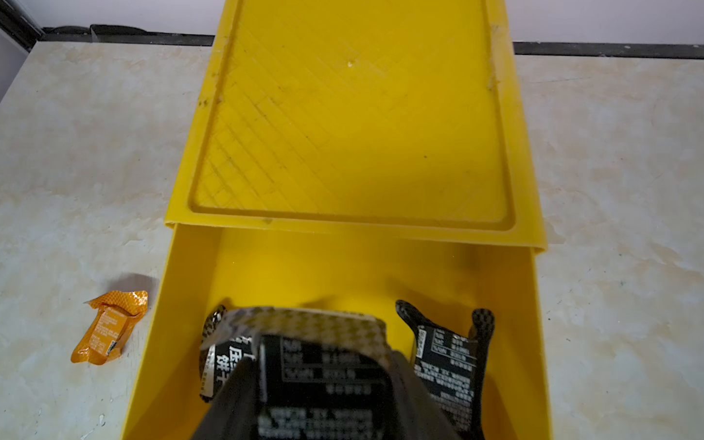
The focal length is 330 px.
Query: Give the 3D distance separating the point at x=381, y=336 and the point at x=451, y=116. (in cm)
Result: 13.1
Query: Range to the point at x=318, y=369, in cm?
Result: 8.2
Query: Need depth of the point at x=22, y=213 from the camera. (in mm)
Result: 412
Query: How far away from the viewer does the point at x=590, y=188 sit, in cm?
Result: 40.0
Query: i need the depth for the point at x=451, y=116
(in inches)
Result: 7.2
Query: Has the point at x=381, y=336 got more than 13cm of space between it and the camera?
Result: no
